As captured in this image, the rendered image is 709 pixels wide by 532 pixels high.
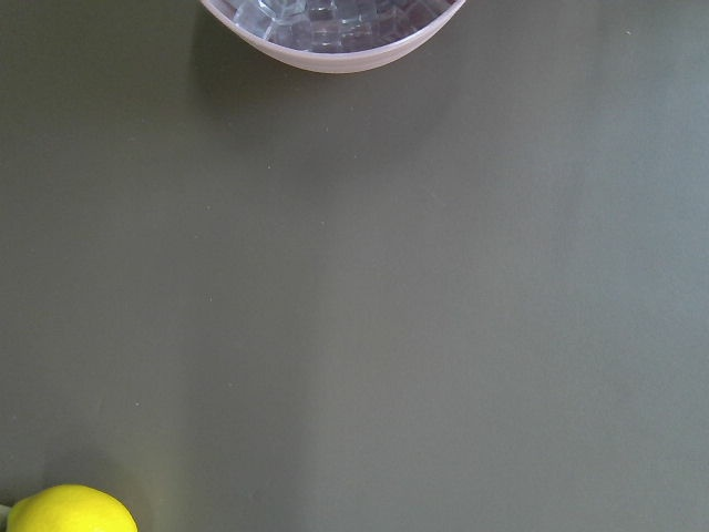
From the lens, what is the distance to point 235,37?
0.385 meters

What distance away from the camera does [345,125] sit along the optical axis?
0.381m

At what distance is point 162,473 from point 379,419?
16.5cm

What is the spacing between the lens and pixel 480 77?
0.380 m

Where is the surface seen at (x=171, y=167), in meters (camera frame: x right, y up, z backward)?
(-0.138, 0.072, -0.383)

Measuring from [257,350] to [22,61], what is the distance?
0.284m

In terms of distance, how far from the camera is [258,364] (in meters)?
0.377

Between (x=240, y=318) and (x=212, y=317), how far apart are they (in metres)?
0.021

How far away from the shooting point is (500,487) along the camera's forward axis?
1.215 feet

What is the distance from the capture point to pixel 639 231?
37.3 centimetres

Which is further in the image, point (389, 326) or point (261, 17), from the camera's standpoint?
point (389, 326)

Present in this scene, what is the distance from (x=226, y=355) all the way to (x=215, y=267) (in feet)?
0.214

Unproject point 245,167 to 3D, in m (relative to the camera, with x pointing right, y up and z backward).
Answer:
(-0.082, 0.072, -0.382)

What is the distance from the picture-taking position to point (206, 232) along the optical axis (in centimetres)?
38.1

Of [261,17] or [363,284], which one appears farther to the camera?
[363,284]

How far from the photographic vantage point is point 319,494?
37.4cm

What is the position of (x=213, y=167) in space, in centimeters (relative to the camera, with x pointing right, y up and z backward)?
(-10.6, 7.2, -38.2)

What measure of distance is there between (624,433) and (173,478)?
12.99 inches

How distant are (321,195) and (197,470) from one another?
8.74 inches

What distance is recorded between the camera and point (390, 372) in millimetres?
375
